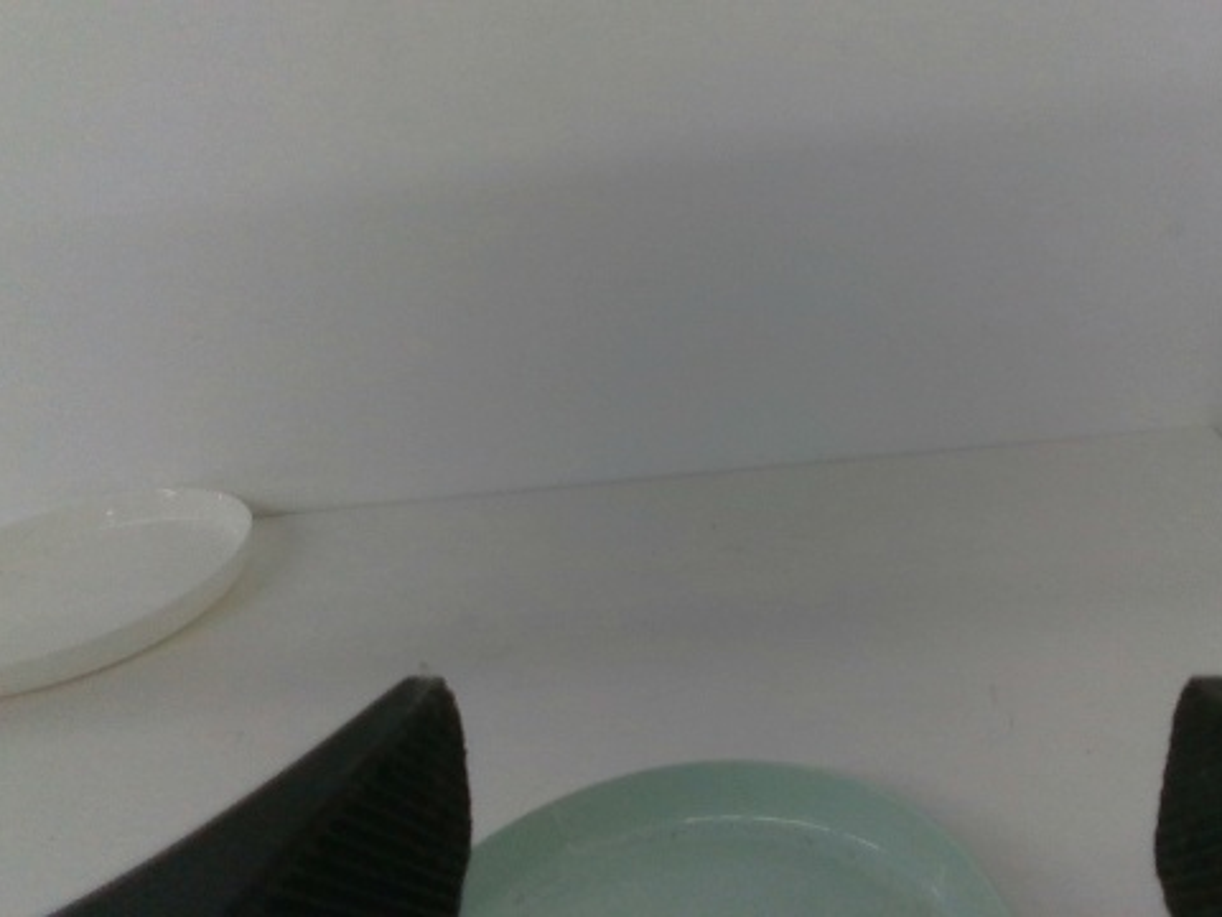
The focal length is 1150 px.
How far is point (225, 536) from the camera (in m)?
0.657
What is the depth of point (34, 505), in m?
0.687
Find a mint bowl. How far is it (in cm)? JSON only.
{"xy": [731, 854], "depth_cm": 37.6}
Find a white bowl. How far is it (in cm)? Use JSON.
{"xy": [67, 587], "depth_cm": 62.4}
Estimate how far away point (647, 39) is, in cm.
57.0
